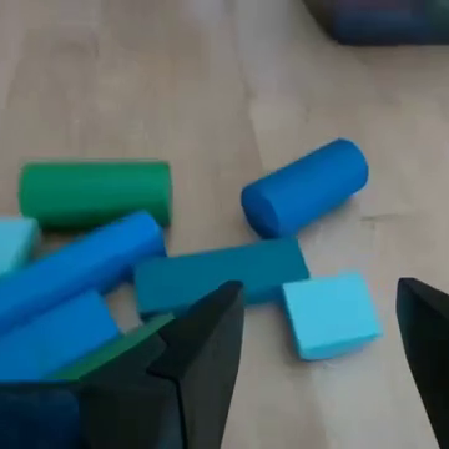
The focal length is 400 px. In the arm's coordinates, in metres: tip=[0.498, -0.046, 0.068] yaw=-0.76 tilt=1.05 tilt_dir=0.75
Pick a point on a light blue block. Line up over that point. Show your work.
Light blue block: at (334, 323)
Going straight down, the gripper lands at: (289, 381)
Gap right in the image ≈ 0.016 m
Gap up in the image ≈ 0.018 m
Image right, in the arm's axes = (cos(yaw), sin(yaw)) = (cos(-0.76), sin(-0.76)) = (0.725, -0.689)
Image up, in the arm's axes = (-sin(yaw), cos(yaw)) = (0.689, 0.725)
Move = gap right · image right + gap up · image up = 0.016 · (0.725, -0.689) + 0.018 · (0.689, 0.725) = (0.024, 0.002) m
Goal = tip + move = (0.498, -0.046) + (0.024, 0.002) = (0.522, -0.044) m
Length of the move = √(0.024² + 0.002²) = 0.024 m
Lined up before the move (within 0.02 m)? 0.024 ≥ 0.02, so no
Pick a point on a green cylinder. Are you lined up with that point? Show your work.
Green cylinder: at (76, 195)
Going straight down, the gripper lands at: (289, 381)
Gap right in the image ≈ -0.095 m
Gap up in the image ≈ 0.065 m
Image right, in the arm's axes = (cos(yaw), sin(yaw)) = (cos(-0.76), sin(-0.76)) = (0.725, -0.689)
Image up, in the arm's axes = (-sin(yaw), cos(yaw)) = (0.689, 0.725)
Move = gap right · image right + gap up · image up = -0.095 · (0.725, -0.689) + 0.065 · (0.689, 0.725) = (-0.024, 0.113) m
Goal = tip + move = (0.498, -0.046) + (-0.024, 0.113) = (0.474, 0.067) m
Length of the move = √((-0.024)² + 0.113²) = 0.116 m
Lined up (within 0.02 m)? 0.116 ≥ 0.02, so no
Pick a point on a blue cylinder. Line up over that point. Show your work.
Blue cylinder: at (307, 187)
Going straight down, the gripper lands at: (289, 381)
Gap right in the image ≈ 0.006 m
Gap up in the image ≈ 0.082 m
Image right, in the arm's axes = (cos(yaw), sin(yaw)) = (cos(-0.76), sin(-0.76)) = (0.725, -0.689)
Image up, in the arm's axes = (-sin(yaw), cos(yaw)) = (0.689, 0.725)
Move = gap right · image right + gap up · image up = 0.006 · (0.725, -0.689) + 0.082 · (0.689, 0.725) = (0.061, 0.055) m
Goal = tip + move = (0.498, -0.046) + (0.061, 0.055) = (0.559, 0.009) m
Length of the move = √(0.061² + 0.055²) = 0.082 m
Lined up before the move (within 0.02 m)? 0.082 ≥ 0.02, so no
